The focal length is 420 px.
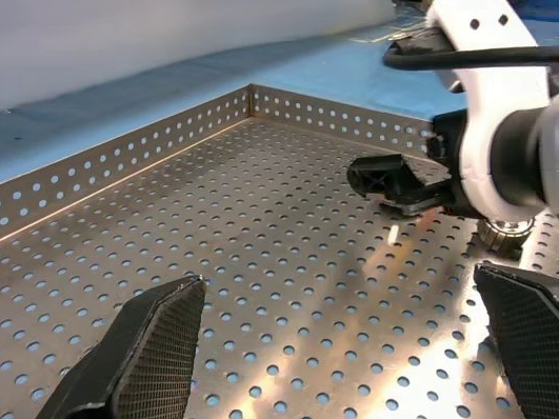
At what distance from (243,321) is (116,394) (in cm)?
17.6

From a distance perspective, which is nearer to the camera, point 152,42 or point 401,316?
point 401,316

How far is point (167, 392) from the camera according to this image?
0.078 meters

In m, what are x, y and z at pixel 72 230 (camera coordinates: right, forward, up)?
(-0.153, 0.312, -0.015)

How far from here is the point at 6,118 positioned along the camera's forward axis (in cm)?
50.4

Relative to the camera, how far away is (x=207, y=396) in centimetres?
19.4

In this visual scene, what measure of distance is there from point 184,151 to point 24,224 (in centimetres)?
15.8

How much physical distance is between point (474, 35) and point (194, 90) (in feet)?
1.484

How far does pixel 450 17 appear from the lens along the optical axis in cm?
19.6

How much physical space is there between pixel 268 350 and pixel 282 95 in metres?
0.324

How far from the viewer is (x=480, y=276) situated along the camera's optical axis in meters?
0.102

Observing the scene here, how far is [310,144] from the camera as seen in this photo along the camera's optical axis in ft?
1.427

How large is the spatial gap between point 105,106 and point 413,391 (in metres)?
0.493

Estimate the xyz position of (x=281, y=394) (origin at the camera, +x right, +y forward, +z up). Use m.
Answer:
(0.001, 0.194, -0.088)

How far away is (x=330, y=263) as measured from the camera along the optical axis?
0.901 ft

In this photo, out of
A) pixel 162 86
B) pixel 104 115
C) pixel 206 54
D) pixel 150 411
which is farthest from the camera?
pixel 206 54

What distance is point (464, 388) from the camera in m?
0.194

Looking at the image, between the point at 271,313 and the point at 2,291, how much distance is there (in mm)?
168

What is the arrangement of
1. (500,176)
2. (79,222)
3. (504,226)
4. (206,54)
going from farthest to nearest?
(206,54) > (79,222) > (504,226) > (500,176)

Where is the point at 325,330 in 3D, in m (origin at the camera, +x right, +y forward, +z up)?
(0.026, 0.227, -0.067)

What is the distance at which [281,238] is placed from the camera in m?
0.297

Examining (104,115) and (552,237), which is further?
(104,115)
